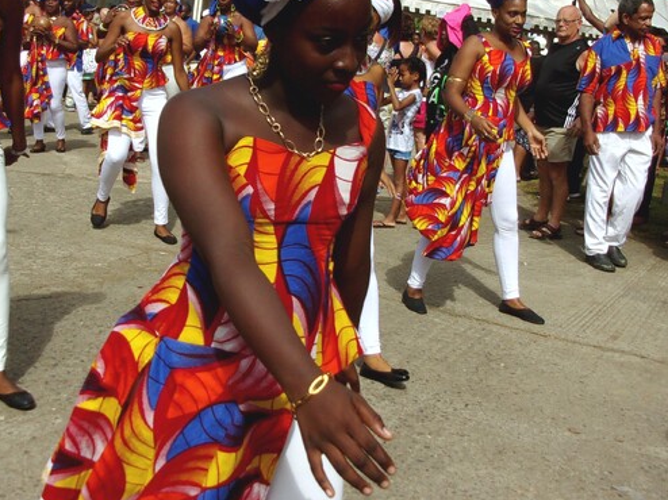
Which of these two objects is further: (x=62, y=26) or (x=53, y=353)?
(x=62, y=26)

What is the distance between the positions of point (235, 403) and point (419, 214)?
3685mm

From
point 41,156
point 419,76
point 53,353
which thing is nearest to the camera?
point 53,353

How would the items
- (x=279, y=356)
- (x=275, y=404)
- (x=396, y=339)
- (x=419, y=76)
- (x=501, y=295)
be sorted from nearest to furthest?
1. (x=279, y=356)
2. (x=275, y=404)
3. (x=396, y=339)
4. (x=501, y=295)
5. (x=419, y=76)

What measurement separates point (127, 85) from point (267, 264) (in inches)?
222

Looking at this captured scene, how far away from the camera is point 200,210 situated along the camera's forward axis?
1.51 meters

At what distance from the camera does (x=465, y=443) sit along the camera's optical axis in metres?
3.58

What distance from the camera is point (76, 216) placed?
6969 millimetres

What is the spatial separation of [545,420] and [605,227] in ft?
12.1

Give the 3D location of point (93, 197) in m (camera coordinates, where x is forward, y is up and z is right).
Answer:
(7.83, 0.50, -2.32)

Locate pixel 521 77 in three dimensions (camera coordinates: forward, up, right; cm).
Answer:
(513, 107, 116)

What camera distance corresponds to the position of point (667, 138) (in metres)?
8.71

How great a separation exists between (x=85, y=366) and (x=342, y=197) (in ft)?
8.49

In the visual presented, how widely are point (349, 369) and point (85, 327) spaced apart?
9.57 ft

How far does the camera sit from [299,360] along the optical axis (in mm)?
1418

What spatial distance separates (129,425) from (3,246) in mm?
2037

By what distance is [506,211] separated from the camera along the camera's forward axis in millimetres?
5281

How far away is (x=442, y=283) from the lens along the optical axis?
6.23 m

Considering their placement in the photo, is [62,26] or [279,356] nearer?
[279,356]

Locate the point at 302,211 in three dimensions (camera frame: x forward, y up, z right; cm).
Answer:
(168, 8, -7)

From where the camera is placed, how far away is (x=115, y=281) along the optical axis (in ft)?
17.5

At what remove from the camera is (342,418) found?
1.37 meters

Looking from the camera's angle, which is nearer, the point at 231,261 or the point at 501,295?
the point at 231,261
